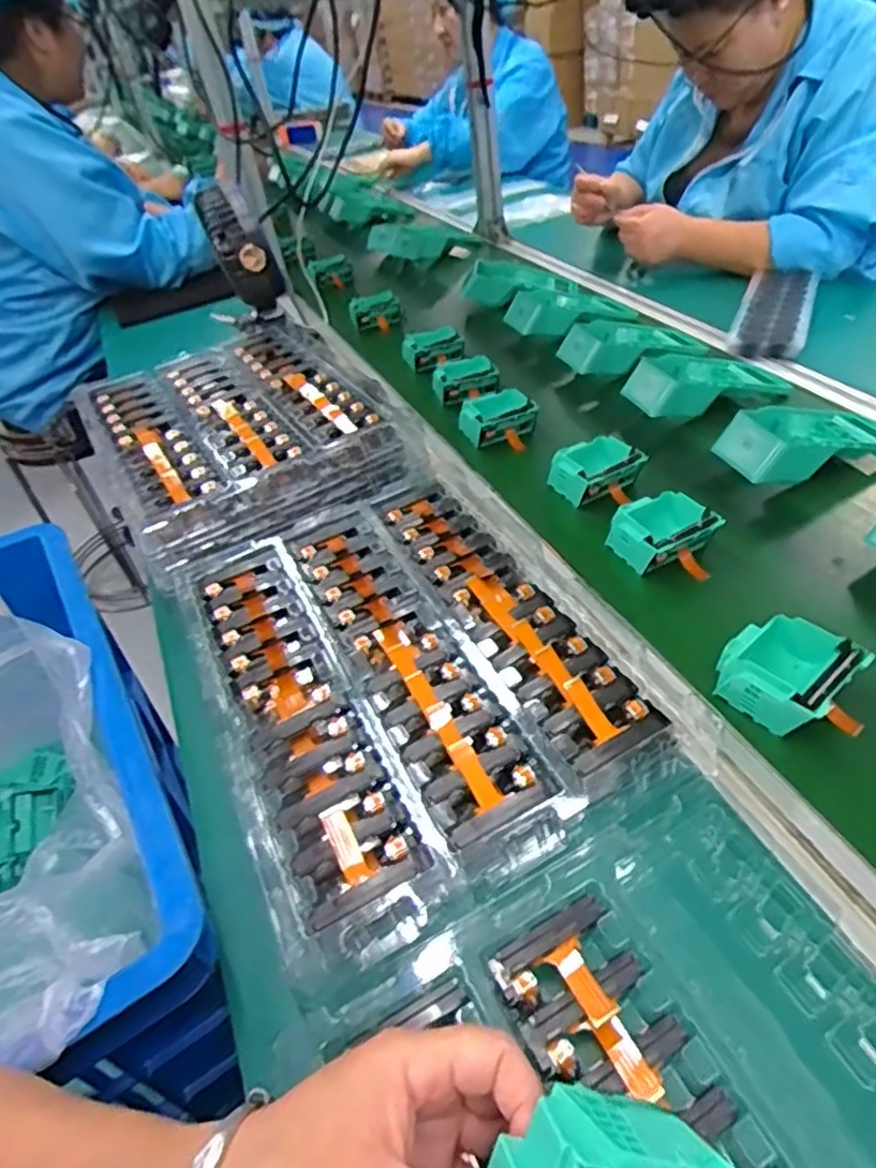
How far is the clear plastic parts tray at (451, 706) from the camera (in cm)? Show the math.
Edge pixels: (261, 881), (665, 719)
Real size ≈ 31.7 cm
Size in pixels = √((665 - 261)² + (881 - 719)²) = 435 px
Focal length ≈ 680 px
Distance = focal length · real size / size in pixels = 680 · 31.7 / 435 = 49.6 cm
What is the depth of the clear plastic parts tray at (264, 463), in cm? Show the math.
Edge pixels: (112, 504), (388, 405)
Real size ≈ 30.9 cm
Size in pixels = √((388 - 112)² + (504 - 405)²) = 293 px
Distance = focal length · real size / size in pixels = 680 · 30.9 / 293 = 71.7 cm
